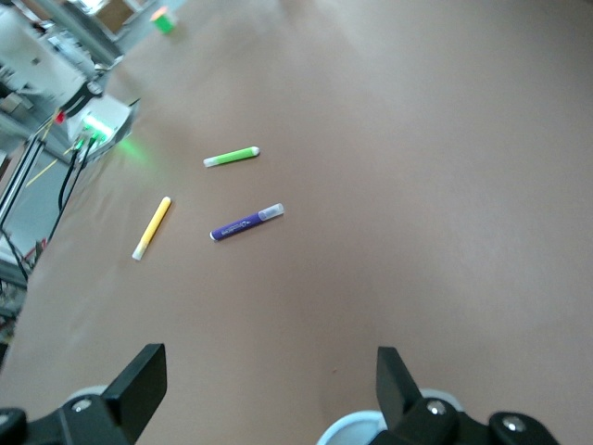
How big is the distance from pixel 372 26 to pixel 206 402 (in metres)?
0.648

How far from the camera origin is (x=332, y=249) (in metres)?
0.437

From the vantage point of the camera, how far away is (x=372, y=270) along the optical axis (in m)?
0.393

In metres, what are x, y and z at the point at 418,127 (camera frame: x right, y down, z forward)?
(0.154, -0.124, 0.459)

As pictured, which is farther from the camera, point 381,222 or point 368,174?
point 368,174

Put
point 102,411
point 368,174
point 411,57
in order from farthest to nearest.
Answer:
1. point 411,57
2. point 368,174
3. point 102,411

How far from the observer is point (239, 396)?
1.326ft

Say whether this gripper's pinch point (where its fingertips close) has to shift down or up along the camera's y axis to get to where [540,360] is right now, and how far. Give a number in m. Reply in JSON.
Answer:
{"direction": "down", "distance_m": 0.046}

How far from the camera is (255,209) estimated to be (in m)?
0.554

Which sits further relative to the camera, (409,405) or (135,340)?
(135,340)

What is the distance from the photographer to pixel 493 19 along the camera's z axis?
48.4 cm

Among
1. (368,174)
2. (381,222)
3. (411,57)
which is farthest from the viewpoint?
(411,57)

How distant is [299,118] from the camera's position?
2.014ft

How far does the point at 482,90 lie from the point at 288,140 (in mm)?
292

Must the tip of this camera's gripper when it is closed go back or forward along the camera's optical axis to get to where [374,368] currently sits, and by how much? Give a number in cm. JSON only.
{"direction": "forward", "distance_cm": 17.6}

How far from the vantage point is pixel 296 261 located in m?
0.457

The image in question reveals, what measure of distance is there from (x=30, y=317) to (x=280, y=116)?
0.714 m

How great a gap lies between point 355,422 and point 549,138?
1.086 feet

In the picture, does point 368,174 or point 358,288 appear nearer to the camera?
point 358,288

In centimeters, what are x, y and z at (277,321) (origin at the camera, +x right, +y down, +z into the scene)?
(-2.5, 11.6, 42.7)

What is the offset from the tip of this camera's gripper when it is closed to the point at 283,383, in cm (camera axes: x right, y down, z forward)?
(-0.6, 11.1, 21.9)

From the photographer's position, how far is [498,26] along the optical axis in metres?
0.472

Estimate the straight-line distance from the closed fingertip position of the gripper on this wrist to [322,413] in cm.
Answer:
22.2

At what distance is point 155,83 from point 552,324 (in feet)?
3.995

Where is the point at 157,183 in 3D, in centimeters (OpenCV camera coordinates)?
(-31.0, -8.9, 78.3)

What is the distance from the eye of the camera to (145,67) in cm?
131.0
